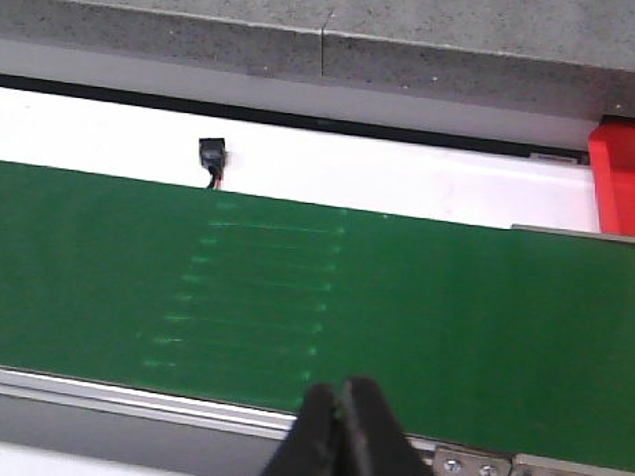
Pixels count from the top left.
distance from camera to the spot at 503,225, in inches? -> 19.8 in
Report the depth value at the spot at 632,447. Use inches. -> 11.6 in
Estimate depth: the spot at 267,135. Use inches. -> 23.0 in
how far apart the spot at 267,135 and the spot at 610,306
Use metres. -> 0.327 m
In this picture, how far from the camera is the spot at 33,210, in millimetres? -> 409 mm
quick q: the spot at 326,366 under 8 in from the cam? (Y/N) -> N
